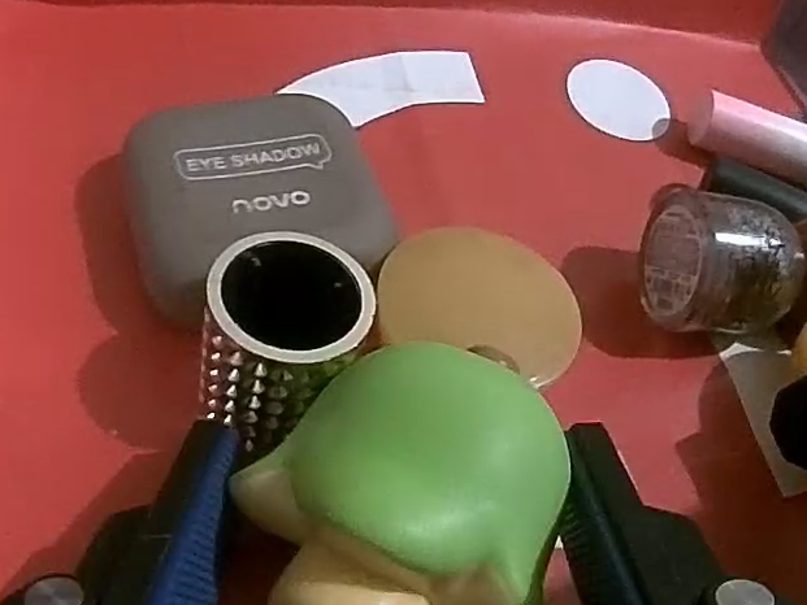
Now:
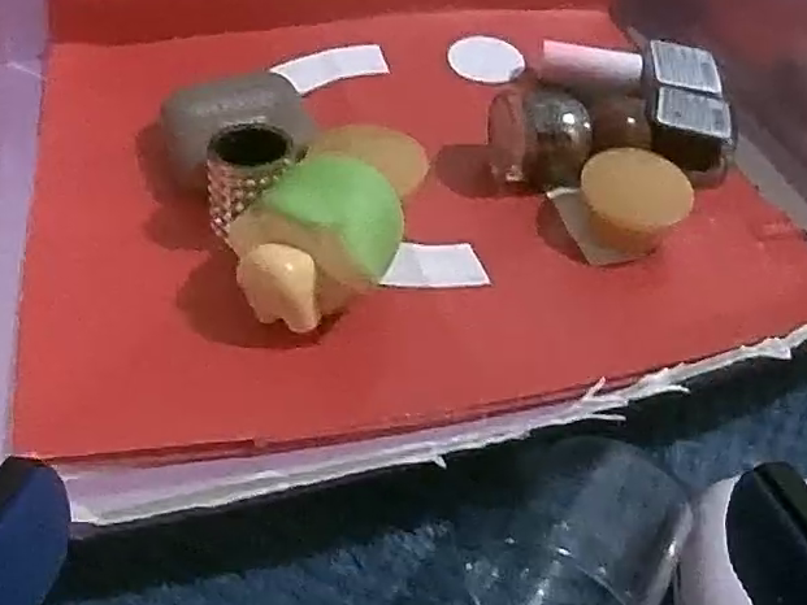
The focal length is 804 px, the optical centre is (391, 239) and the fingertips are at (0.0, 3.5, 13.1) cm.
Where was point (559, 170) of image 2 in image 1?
[747, 322]
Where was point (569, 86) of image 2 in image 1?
[754, 179]
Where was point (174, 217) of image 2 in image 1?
[137, 367]
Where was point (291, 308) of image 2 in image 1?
out of view
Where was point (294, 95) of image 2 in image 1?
[346, 134]
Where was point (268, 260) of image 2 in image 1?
out of view
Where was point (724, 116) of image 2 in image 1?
out of view
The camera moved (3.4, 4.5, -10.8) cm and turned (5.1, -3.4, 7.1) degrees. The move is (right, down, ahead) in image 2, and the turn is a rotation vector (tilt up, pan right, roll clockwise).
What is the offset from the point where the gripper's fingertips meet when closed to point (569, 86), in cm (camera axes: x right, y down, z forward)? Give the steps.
In image 1: (754, 179)
Lens distortion: noticeable, but triangulation still works here
With the camera's turn undone = (754, 179) rotated by (-5.1, 3.4, -7.1) degrees = (805, 201)
Shift in x = 805 − 569 = 236 px
Pixels from centre = 805 − 391 = 414 px
Depth = (focal length × move right − pixels from centre × move ahead) ÷ shift = (804 × 3.4 − 414 × (-10.8)) ÷ 236 = (2733.6 − (-4471.2)) ÷ 236 = 7204.8 ÷ 236 = 30.5 cm
Right of the camera ≈ 7.0 cm
Down from the camera ≈ -6.0 cm
From the fingertips = (right, down, depth) − fingertips = (7.0, -6.0, 30.5) − (0.0, 3.5, 13.1) = (7.0, -9.5, 17.4) cm
Between the fingers? no
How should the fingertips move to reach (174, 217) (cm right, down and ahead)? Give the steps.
In image 1: (137, 367)
Lens distortion: small
With the camera's turn undone = (137, 367) rotated by (-5.1, 3.4, -7.1) degrees = (206, 467)
Shift in y = 467 − 217 = 250 px
Pixels from centre = 467 − 239 = 228 px
Depth = (focal length × move down − pixels from centre × move ahead) ÷ shift = (804 × 4.5 − 228 × (-10.8)) ÷ 250 = (3618 − (-2462.4)) ÷ 250 = 6080.4 ÷ 250 = 24.3 cm
Right of the camera = (x − centre x) × depth ÷ focal length = (174 − 391) × 24.3 ÷ 804 = -6.6 cm
Down from the camera = (y − centre y) × depth ÷ focal length = (217 − 239) × 24.3 ÷ 804 = -0.7 cm
From the fingertips = (right, down, depth) − fingertips = (-6.6, -0.7, 24.3) − (0.0, 3.5, 13.1) = (-6.6, -4.2, 11.2) cm
Between the fingers? no
